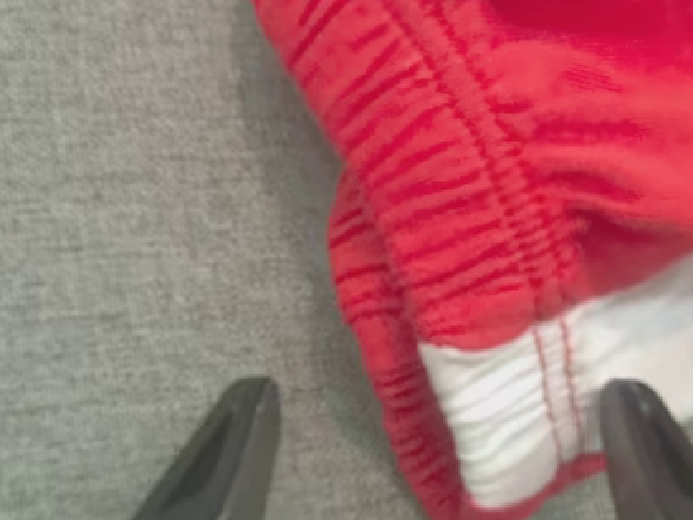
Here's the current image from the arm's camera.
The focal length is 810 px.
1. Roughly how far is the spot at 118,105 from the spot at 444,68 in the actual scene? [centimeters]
4.7
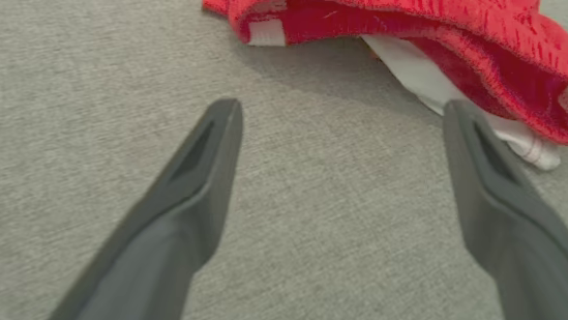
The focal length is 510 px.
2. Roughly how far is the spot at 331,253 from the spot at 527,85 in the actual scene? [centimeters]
11.5
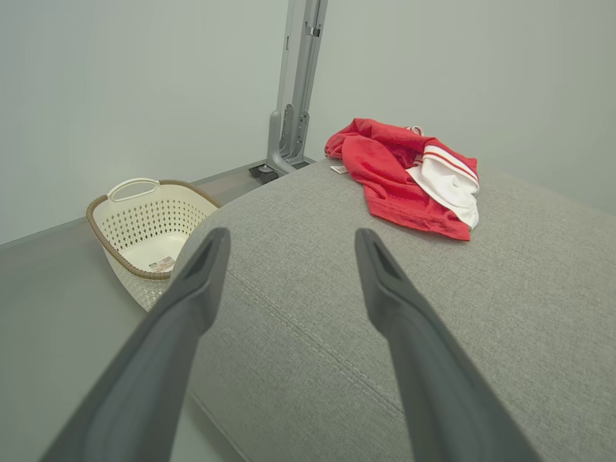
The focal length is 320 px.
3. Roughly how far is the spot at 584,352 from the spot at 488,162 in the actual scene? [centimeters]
65.9
